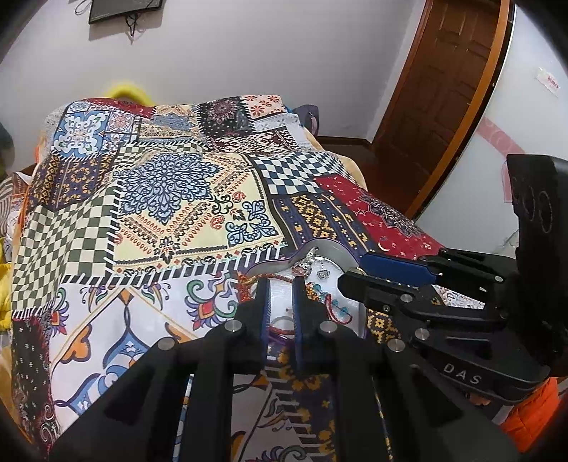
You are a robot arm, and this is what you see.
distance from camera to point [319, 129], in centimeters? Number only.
168.0
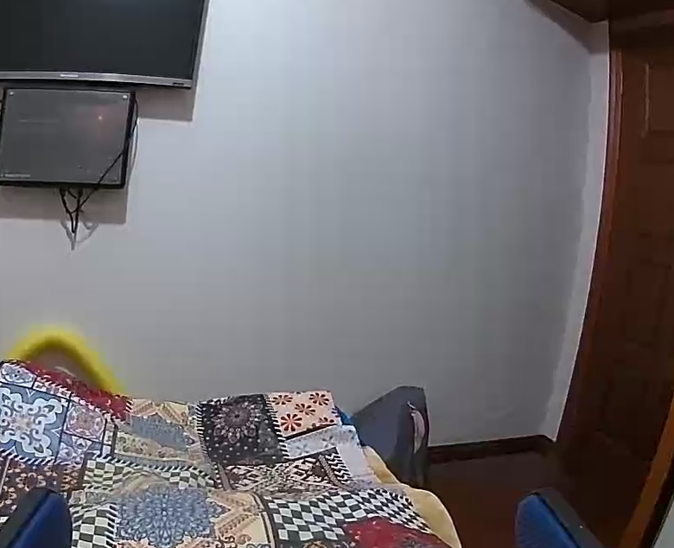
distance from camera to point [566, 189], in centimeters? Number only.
215.2
